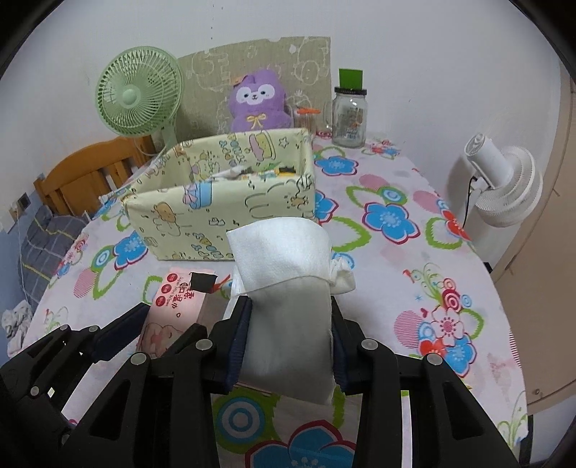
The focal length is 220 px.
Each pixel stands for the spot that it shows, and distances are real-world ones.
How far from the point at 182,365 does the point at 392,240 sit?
0.829 ft

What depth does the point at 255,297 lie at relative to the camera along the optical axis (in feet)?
0.368

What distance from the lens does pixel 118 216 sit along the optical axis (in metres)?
0.346

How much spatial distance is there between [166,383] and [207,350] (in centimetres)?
2.1

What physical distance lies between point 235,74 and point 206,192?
0.501m

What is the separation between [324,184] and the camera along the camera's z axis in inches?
13.57

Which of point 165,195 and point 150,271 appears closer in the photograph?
point 165,195

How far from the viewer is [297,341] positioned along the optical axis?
9.3 centimetres

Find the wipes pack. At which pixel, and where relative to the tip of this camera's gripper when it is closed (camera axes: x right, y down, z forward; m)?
[172, 306], offset (-0.078, 0.004, 0.004)

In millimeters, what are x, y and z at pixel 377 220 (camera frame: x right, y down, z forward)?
(119, -34, 275)

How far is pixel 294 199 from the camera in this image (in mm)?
177

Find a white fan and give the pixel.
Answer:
(504, 183)

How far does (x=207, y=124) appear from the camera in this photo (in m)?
0.550

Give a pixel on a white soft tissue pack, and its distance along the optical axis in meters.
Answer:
[288,273], 0.100 meters

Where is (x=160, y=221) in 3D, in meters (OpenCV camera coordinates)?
(-0.125, -0.025, 0.195)

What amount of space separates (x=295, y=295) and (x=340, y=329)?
0.025 metres

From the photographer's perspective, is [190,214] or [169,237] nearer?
[190,214]

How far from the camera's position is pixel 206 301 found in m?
0.139

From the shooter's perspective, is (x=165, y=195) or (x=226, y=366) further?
(x=165, y=195)

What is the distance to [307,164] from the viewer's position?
18.3cm
